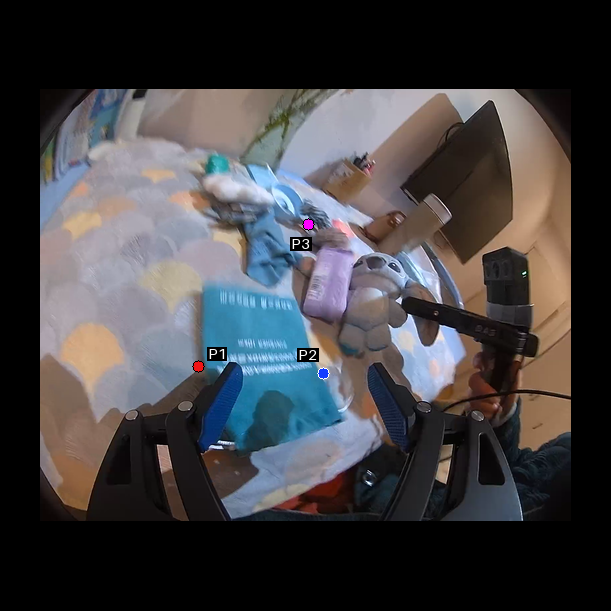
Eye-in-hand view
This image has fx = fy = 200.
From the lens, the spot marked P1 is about 12.2 centimetres away.
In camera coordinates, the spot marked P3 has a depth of 30.4 centimetres.
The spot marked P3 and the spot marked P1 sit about 26.5 centimetres from each other.
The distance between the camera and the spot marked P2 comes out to 17.9 centimetres.
